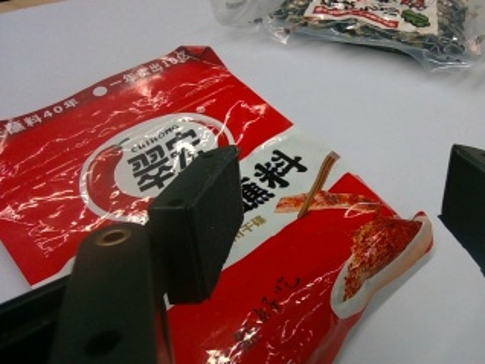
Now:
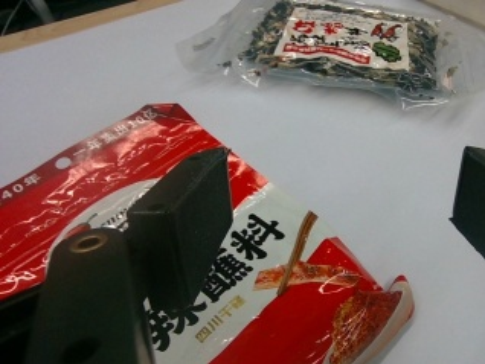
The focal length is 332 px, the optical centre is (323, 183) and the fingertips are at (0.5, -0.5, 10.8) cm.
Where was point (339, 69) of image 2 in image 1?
[367, 30]
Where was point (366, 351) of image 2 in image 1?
[385, 269]
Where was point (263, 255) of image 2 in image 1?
[285, 184]
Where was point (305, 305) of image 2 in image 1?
[326, 226]
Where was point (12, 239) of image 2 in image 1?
[51, 152]
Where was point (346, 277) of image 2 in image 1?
[367, 205]
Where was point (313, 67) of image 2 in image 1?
[342, 27]
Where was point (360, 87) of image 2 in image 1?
[388, 46]
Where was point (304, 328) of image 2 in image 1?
[323, 243]
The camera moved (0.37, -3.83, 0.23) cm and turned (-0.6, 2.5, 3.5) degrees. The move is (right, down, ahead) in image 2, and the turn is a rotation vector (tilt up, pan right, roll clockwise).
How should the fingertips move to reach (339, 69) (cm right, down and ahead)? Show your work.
In image 1: (367, 30)
Lens distortion: small
Without the rotation = (367, 30) rotated by (0.6, -2.5, -3.5) degrees = (343, 24)
Shift in y = 24 - 69 = -45 px
Pixels from centre = 24 - 183 = -159 px
Depth = (focal length · move down - pixels from centre · move ahead) / shift = (332 · (-3.83) - (-159) · 0.23) / (-45) = (-1271.56 - (-36.57)) / (-45) = -1234.99 / (-45) = 27.4 cm
Right of the camera = (x - centre x) · depth / focal length = (339 - 323) · 27.4 / 332 = 1.3 cm
Down from the camera = (y - centre y) · depth / focal length = (69 - 183) · 27.4 / 332 = -9.4 cm
Offset = (right, down, depth) - fingertips = (1.3, -9.4, 27.4) - (0.5, -0.5, 10.8) = (0.8, -8.9, 16.6) cm
If I closed now, would that point be between the fingertips? no
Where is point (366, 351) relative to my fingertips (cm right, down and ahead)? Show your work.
In image 1: (385, 269)
Lens distortion: small
Without the rotation = (385, 269) rotated by (0.6, -2.5, -3.5) degrees = (375, 261)
Shift in y = 261 - 351 = -90 px
Pixels from centre = 261 - 183 = 78 px
Depth = (focal length · move down - pixels from centre · move ahead) / shift = (332 · (-3.83) - 78 · 0.23) / (-90) = (-1271.56 - 17.94) / (-90) = -1289.5 / (-90) = 14.3 cm
Right of the camera = (x - centre x) · depth / focal length = (366 - 323) · 14.3 / 332 = 1.9 cm
Down from the camera = (y - centre y) · depth / focal length = (351 - 183) · 14.3 / 332 = 7.2 cm
Offset = (right, down, depth) - fingertips = (1.9, 7.2, 14.3) - (0.5, -0.5, 10.8) = (1.4, 7.7, 3.5) cm
If I closed now, would that point be between the fingertips? no
